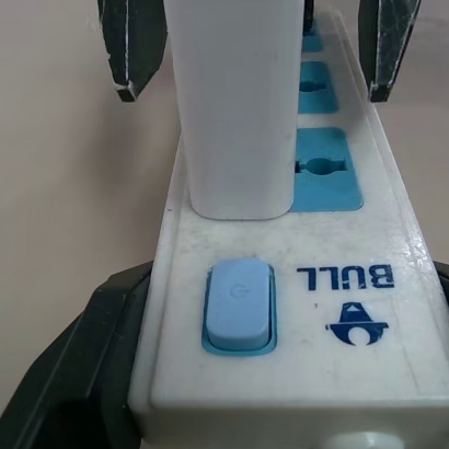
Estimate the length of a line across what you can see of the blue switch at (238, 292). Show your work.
Actual span ≈ 1.8 cm
Endpoints: (238, 258), (238, 353)
Span in pixels = 353 - 258 = 95 px
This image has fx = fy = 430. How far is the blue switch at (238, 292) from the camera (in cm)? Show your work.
Depth = focal length · actual span / span in pixels = 430 · 1.8 / 95 = 8.1 cm
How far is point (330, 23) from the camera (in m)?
0.172
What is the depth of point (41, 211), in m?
0.143
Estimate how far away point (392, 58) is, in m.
0.098
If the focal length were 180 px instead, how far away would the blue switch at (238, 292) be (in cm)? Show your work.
Depth = focal length · actual span / span in pixels = 180 · 1.8 / 95 = 3.4 cm
